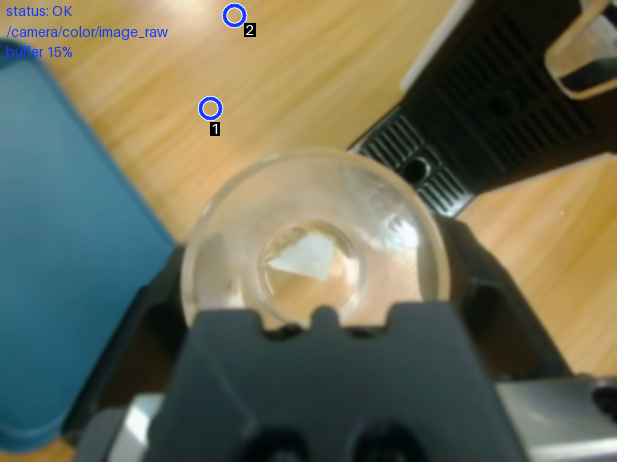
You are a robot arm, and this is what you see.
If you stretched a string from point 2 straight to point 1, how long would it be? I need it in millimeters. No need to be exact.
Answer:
73
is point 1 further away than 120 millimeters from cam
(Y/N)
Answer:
Y.
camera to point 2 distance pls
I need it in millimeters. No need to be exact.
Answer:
207
